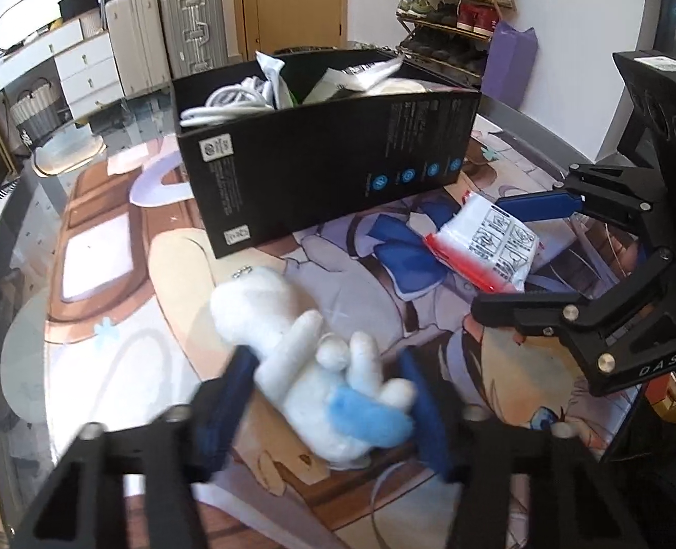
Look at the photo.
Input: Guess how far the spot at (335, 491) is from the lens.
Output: Depth: 97 mm.
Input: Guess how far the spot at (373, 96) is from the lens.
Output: Depth: 134 mm.
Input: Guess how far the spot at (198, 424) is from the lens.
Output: Depth: 70 mm.
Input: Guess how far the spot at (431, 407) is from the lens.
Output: Depth: 83 mm.
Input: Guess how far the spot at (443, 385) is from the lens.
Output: Depth: 91 mm.
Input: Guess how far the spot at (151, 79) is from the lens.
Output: Depth: 1306 mm.
